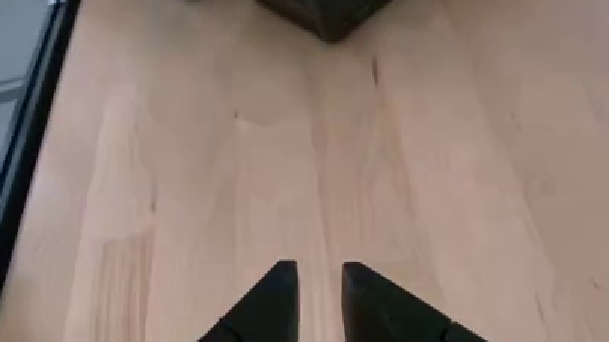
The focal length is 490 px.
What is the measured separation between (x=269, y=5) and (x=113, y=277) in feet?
0.687

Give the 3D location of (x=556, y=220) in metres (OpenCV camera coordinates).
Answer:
(0.112, 0.022, 0.223)

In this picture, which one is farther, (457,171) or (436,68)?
(436,68)

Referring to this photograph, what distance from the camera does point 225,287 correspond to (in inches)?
9.34

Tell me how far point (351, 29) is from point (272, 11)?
0.223ft

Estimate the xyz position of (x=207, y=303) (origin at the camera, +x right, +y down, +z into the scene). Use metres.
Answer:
(-0.048, 0.065, 0.234)

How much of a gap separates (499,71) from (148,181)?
21.1cm

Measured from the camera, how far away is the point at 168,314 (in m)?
0.235

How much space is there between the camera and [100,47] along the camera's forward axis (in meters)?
0.383

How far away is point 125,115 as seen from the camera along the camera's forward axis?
12.94 inches

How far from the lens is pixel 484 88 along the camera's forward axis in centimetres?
27.6

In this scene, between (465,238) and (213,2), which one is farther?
(213,2)

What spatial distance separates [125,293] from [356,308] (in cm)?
19.2

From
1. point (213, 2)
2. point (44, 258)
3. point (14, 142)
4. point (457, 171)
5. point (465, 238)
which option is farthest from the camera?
point (213, 2)

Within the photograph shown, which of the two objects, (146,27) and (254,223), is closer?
(254,223)

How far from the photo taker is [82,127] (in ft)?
1.090

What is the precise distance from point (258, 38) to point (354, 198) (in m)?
0.152

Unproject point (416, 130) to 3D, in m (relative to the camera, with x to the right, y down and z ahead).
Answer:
(0.060, -0.022, 0.269)

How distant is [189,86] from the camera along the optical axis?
331mm

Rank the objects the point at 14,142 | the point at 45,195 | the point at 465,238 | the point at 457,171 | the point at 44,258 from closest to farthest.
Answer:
1. the point at 465,238
2. the point at 457,171
3. the point at 44,258
4. the point at 45,195
5. the point at 14,142

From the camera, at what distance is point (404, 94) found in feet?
0.939

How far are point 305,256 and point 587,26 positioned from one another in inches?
8.09

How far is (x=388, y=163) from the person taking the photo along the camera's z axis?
0.855 feet
